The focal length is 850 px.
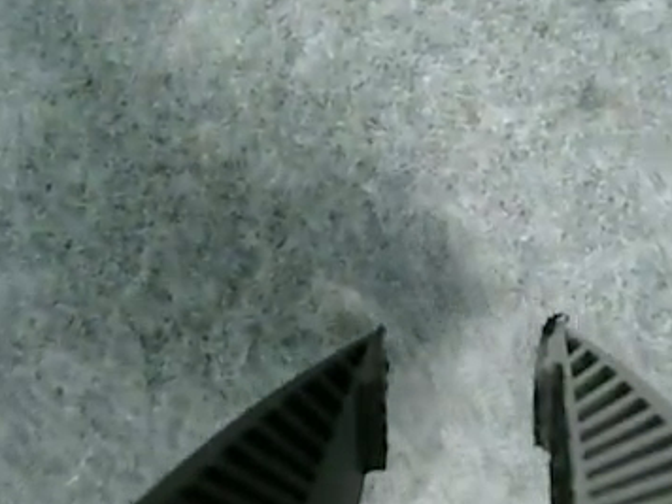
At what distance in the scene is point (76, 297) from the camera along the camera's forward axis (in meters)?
0.172

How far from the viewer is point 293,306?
0.520 ft

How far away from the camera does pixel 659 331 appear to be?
0.144 m

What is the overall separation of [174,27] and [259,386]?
71 millimetres

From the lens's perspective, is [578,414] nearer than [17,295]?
Yes

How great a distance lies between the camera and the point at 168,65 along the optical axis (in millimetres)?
170

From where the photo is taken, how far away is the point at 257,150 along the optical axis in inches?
6.43

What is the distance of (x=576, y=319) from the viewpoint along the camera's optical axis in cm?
14.7

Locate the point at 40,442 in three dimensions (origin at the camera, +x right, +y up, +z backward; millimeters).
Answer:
(-56, -36, -172)

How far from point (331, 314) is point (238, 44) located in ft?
0.180

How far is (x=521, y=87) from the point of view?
15.1cm

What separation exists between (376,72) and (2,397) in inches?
3.77

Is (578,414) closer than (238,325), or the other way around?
(578,414)

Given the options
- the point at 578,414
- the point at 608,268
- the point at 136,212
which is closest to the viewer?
the point at 578,414

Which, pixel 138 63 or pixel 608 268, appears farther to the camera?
pixel 138 63

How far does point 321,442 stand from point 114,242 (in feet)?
0.257

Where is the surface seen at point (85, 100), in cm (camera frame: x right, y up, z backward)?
(-4.9, 3.0, -17.4)

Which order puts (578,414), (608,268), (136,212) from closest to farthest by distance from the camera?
1. (578,414)
2. (608,268)
3. (136,212)

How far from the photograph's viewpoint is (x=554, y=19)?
0.496 ft

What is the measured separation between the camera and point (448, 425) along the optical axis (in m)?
0.150

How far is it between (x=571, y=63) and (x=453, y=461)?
0.244 feet

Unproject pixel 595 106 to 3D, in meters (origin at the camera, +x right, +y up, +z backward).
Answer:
(0.046, 0.026, -0.148)

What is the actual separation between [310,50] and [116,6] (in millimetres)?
41
